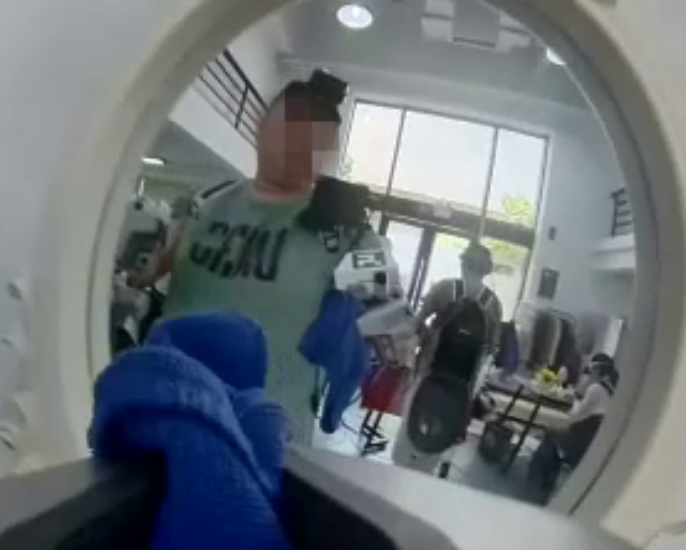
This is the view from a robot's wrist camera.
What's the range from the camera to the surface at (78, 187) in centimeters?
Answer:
In camera coordinates, the surface at (78, 187) has a depth of 25.2 cm.
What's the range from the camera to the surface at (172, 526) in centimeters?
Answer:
In camera coordinates, the surface at (172, 526) has a depth of 7.9 cm.
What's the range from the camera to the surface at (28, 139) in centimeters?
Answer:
In camera coordinates, the surface at (28, 139) has a depth of 30.7 cm.
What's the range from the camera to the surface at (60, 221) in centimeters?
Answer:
In camera coordinates, the surface at (60, 221) has a depth of 25.0 cm.
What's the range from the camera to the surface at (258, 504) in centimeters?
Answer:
In camera coordinates, the surface at (258, 504) has a depth of 8.7 cm.
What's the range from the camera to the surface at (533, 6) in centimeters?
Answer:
In camera coordinates, the surface at (533, 6) has a depth of 23.2 cm.
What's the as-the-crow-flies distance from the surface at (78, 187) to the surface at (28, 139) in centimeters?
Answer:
The real-world distance between the surface at (78, 187) and the surface at (28, 139) is approximately 16.2 cm.
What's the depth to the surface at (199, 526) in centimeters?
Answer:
Looking through the camera, the surface at (199, 526) is about 8.0 cm away.
